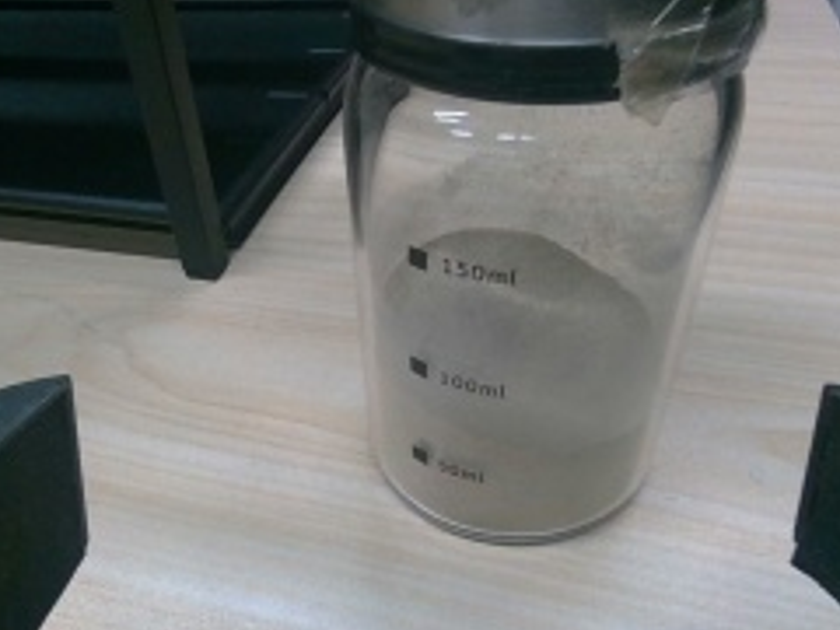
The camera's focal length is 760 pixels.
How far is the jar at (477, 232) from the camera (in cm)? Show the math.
Real size ≈ 7.0 cm
Edge pixels: (353, 227), (706, 242)
Apparent size = √((706 − 353)² + (242 − 227)²) = 353 px
Distance from the camera = focal length × real size ÷ apparent size = 760 × 7.0 ÷ 353 = 15.1 cm
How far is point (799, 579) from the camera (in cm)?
17.6
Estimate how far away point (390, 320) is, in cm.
16.2
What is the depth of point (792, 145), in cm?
33.9
